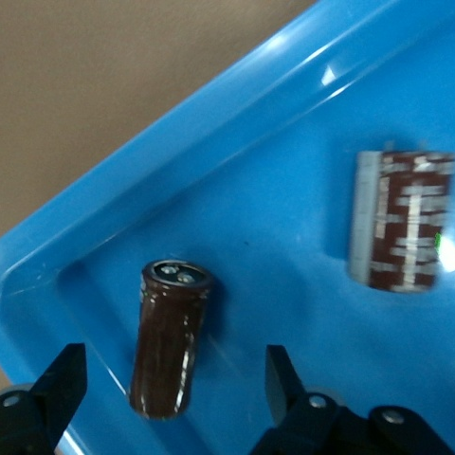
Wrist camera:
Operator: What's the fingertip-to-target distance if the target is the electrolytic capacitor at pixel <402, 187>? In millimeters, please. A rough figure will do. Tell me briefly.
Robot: I'd put it at 117 mm.
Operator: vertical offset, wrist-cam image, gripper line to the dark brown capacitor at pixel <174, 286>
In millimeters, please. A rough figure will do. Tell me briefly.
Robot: Nudge it 44 mm up.
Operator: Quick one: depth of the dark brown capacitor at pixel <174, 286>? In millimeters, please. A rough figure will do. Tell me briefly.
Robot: I'd estimate 138 mm.
